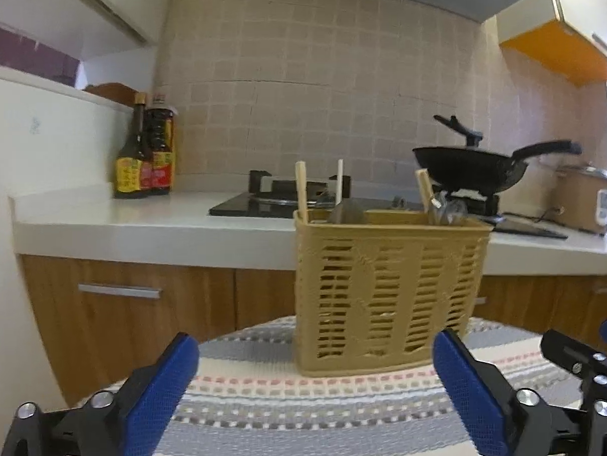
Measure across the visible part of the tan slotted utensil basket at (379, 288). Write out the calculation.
Real size: about 16.7 cm
Edge pixels: (370, 372), (394, 210)
Size in pixels = sqrt((394 - 370)^2 + (372 - 210)^2) = 164 px
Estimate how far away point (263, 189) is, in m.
0.680
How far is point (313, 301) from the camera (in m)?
0.257
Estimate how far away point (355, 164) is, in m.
0.951
